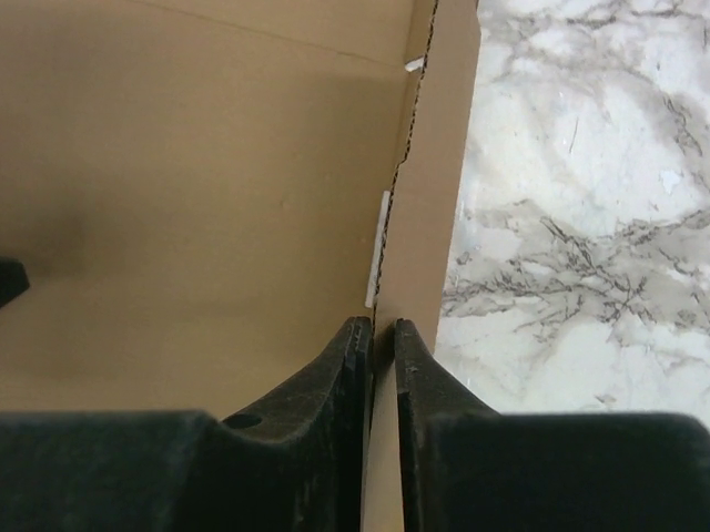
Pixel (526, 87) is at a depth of 24.9 cm.
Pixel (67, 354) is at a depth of 22.9 cm.
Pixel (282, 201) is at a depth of 23.6 cm.
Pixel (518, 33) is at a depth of 24.6 cm.
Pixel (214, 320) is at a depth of 23.7 cm.
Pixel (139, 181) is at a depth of 22.7 cm.
